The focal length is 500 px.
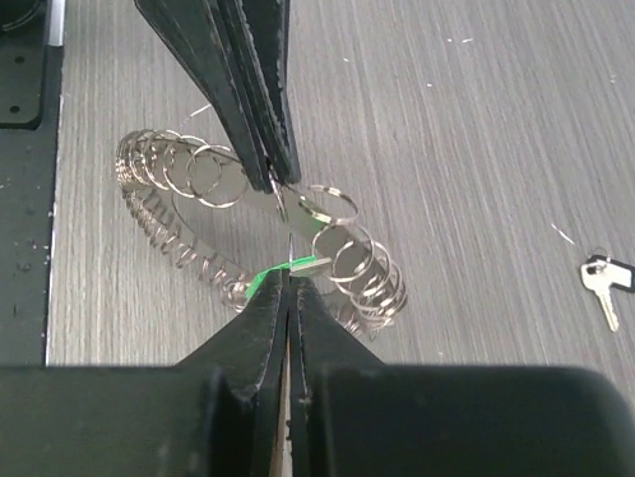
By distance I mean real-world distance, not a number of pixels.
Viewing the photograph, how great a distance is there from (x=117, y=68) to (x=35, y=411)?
1.229 ft

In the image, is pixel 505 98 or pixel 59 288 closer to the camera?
pixel 59 288

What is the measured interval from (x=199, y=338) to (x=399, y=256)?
0.149m

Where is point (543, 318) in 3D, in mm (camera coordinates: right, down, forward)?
(164, 58, 369)

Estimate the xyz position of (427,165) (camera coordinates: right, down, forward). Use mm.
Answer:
(85, -57, 389)

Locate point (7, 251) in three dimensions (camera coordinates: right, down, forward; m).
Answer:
(-0.193, 0.008, 0.300)

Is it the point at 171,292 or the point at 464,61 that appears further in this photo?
the point at 464,61

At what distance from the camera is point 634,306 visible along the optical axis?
1.278ft

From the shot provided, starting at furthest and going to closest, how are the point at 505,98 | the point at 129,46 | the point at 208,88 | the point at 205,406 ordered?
1. the point at 505,98
2. the point at 129,46
3. the point at 208,88
4. the point at 205,406

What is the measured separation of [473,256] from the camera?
0.373m

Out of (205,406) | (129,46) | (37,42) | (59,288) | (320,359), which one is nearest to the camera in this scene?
(205,406)

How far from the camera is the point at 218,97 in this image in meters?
0.130

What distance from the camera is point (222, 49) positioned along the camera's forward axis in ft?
0.397

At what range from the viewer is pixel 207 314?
0.316 m

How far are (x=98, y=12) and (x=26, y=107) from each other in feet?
0.327

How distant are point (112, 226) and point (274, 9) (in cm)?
24.0

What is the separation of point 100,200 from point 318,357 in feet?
0.927

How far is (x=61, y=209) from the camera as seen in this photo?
316mm

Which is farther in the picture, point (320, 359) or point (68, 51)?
point (68, 51)

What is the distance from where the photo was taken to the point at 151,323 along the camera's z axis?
0.307 metres

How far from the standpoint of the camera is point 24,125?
32.4 centimetres

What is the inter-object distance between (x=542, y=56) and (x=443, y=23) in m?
0.097

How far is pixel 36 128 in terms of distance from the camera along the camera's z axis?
32.8 cm
